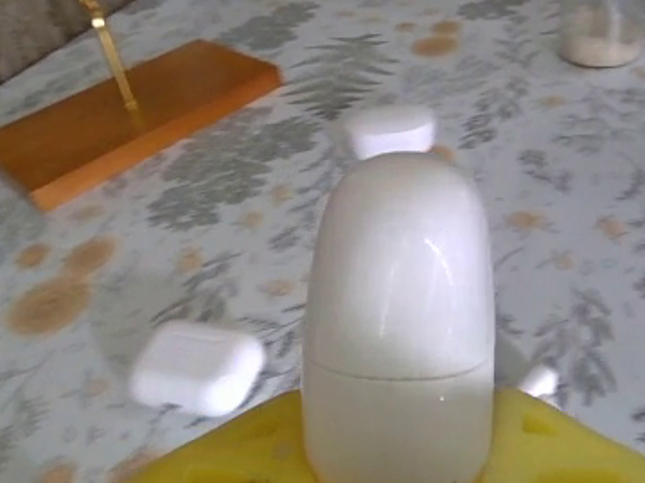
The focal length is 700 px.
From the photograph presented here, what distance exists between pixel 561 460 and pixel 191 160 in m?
0.459

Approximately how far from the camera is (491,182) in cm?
42.0

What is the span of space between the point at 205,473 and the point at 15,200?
48.1 centimetres

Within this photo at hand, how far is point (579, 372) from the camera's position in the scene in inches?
11.84

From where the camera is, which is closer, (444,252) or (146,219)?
(444,252)

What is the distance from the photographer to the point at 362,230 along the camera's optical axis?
2.89 inches

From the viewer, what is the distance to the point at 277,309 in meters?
0.370

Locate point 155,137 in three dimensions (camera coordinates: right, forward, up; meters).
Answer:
(-0.120, 0.520, 0.077)

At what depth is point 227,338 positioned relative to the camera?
0.330m

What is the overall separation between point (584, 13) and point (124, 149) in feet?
1.143

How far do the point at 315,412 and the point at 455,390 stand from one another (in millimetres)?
14

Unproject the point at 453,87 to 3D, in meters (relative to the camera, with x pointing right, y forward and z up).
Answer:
(0.101, 0.524, 0.119)

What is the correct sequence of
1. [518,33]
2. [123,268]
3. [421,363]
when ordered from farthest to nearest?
[518,33], [123,268], [421,363]

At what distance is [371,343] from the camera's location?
0.220 feet

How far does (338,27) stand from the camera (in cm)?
65.5

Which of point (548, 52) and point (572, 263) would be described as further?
point (548, 52)

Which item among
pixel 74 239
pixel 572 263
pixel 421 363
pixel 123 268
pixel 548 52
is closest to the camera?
pixel 421 363

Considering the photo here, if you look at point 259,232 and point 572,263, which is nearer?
point 572,263

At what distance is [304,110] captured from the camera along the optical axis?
1.760 ft

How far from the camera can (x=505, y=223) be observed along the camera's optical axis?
0.387m

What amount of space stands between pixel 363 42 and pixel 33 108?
11.58 inches

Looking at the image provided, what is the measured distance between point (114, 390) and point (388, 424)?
305 millimetres

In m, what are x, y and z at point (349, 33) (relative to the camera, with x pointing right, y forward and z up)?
(0.026, 0.643, 0.195)
